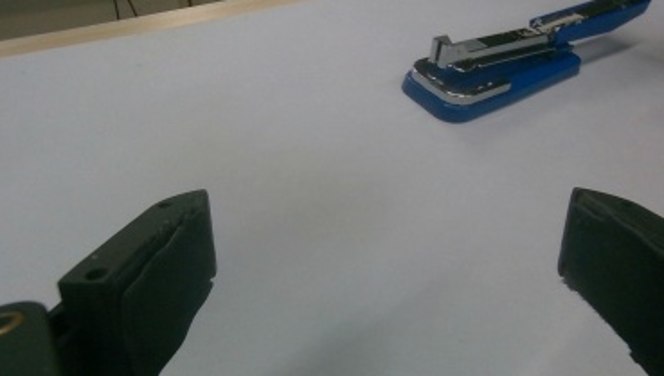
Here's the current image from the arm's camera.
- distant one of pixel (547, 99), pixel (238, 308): pixel (547, 99)
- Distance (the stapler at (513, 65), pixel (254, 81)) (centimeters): 17.8
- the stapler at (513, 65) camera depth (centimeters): 25.9
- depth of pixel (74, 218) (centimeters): 18.8
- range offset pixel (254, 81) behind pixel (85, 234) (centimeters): 9.2
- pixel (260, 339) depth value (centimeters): 14.7
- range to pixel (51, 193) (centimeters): 20.0
